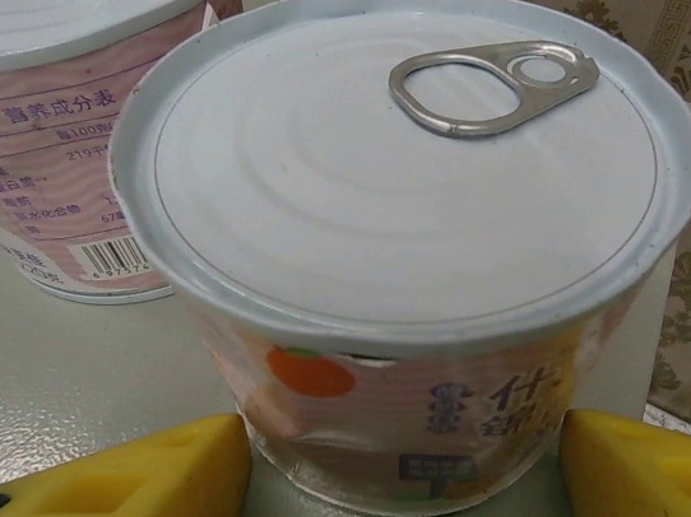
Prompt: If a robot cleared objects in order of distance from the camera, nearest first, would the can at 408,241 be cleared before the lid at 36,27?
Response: yes

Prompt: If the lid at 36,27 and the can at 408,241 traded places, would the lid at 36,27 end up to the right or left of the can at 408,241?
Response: right

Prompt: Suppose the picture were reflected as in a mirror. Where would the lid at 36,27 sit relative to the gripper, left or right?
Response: right

